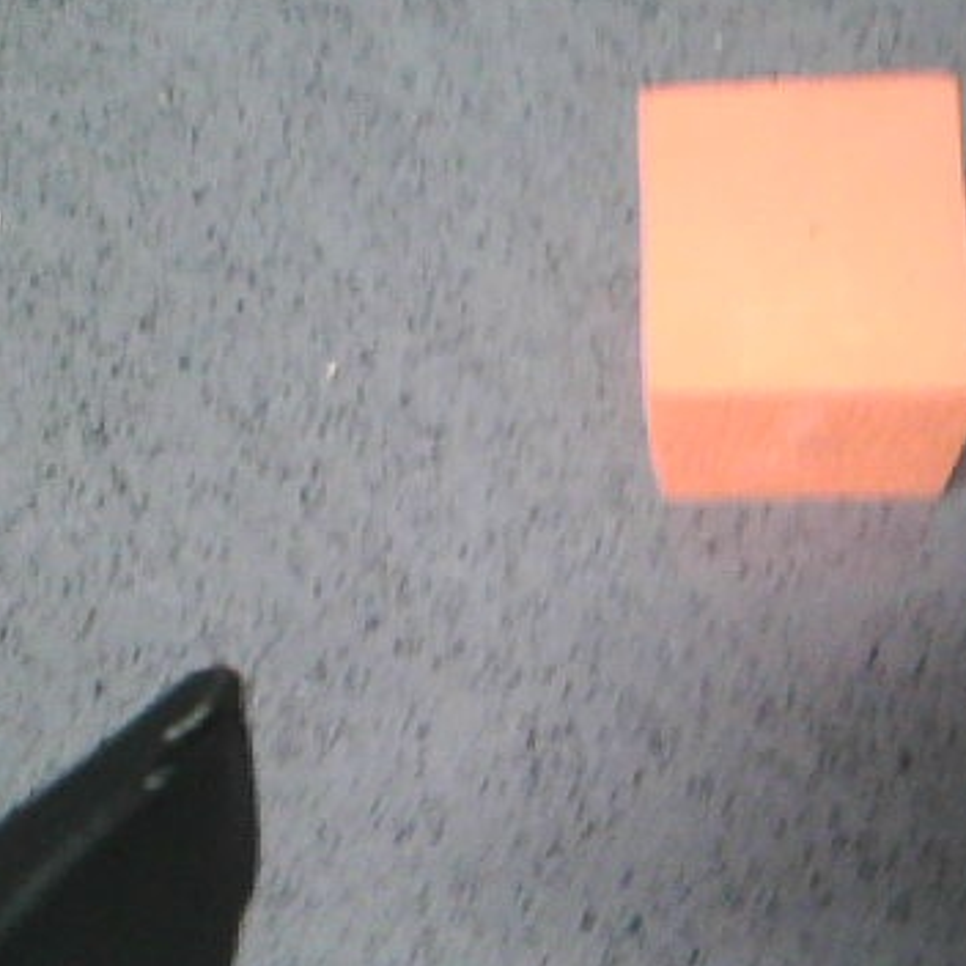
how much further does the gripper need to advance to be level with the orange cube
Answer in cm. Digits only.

12.9

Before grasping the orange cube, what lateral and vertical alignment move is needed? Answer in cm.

2.5 to the right, 0.0 up

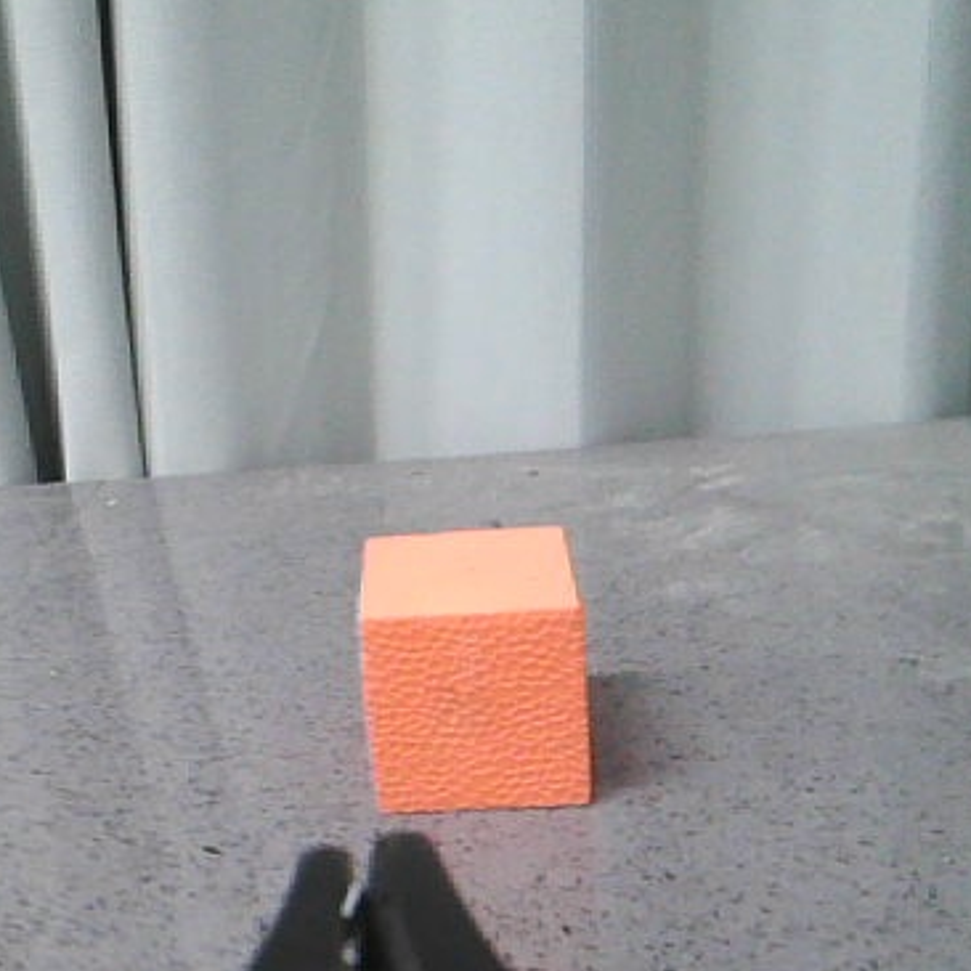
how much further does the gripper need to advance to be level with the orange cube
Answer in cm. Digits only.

21.7

